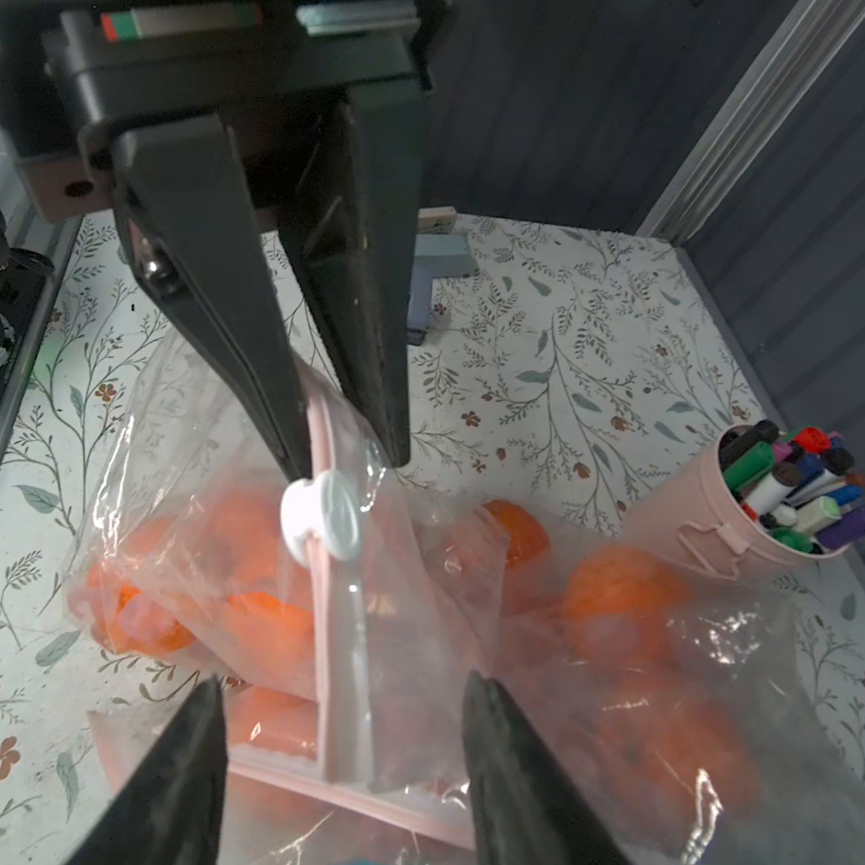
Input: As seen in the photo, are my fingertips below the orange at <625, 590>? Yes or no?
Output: Yes.
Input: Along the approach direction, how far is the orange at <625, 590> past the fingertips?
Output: Roughly 0.172 m.
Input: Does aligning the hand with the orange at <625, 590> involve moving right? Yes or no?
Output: Yes.
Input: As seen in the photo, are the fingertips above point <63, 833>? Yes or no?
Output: Yes.
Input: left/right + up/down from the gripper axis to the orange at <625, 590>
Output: 0.152 m right and 0.141 m down.
